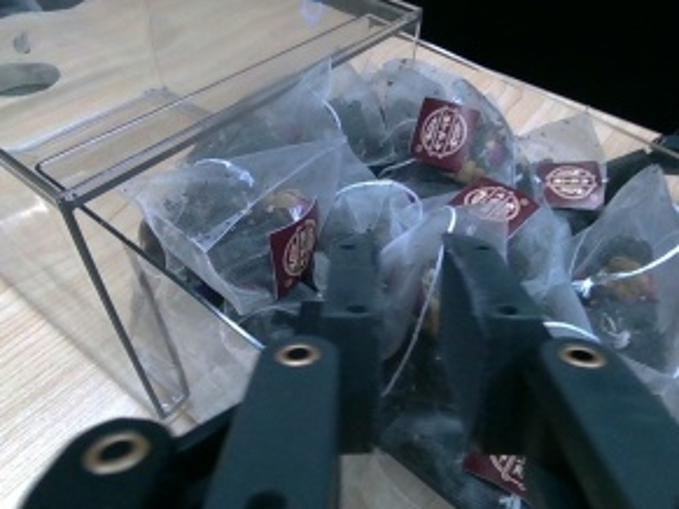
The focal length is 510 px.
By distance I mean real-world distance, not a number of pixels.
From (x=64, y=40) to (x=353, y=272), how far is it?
0.271 metres

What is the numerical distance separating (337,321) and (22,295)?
20.8 centimetres

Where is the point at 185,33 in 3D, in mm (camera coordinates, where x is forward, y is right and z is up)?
(294, -89, 128)

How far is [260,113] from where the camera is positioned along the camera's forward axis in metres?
0.149

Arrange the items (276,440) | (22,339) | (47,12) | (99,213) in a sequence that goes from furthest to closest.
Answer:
(47,12)
(22,339)
(99,213)
(276,440)

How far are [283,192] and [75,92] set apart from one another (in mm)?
246

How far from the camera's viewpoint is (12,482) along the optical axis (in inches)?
6.97

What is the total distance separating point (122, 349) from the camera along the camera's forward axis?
0.621 ft

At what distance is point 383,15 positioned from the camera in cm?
20.4

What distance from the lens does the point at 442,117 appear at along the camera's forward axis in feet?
0.533

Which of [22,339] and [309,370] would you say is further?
[22,339]

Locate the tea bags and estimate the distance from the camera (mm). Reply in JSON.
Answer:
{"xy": [472, 143], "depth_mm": 163}

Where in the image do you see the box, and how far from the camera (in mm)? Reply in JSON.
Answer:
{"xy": [157, 61], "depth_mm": 329}

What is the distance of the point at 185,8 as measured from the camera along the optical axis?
0.922 feet

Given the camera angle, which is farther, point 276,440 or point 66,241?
point 66,241

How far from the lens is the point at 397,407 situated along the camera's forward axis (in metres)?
0.113

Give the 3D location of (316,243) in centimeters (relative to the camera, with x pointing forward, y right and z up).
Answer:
(13.3, -0.6, 0.3)

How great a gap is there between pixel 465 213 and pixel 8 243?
15.5 centimetres

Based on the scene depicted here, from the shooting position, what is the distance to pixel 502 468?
0.094 metres
